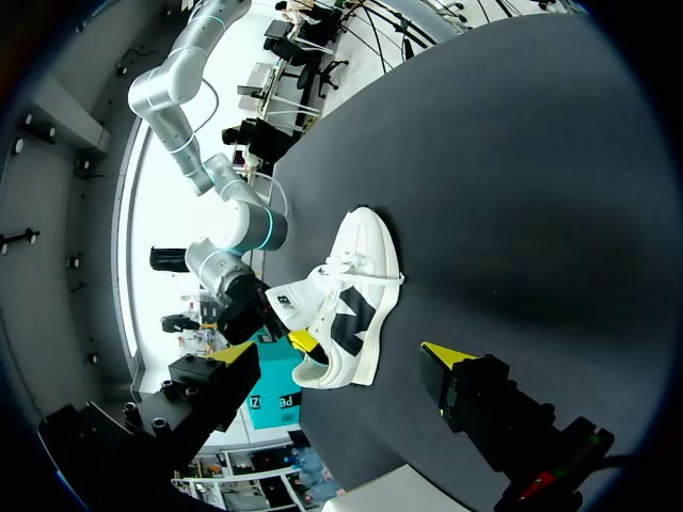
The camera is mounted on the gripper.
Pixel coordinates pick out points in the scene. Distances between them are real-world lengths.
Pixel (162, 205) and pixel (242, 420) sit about 10.7 ft from each other.
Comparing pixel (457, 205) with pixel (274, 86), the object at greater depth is pixel (274, 86).
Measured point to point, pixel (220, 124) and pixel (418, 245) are 11.9 ft apart.
